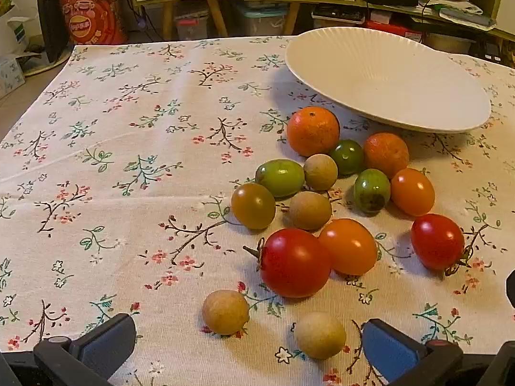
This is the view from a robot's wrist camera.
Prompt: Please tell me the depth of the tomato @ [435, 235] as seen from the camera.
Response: 7.8 inches, roughly.

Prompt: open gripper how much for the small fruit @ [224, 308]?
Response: It measures about 1.0 inches.

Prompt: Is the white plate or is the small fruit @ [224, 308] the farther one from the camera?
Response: The white plate is further.

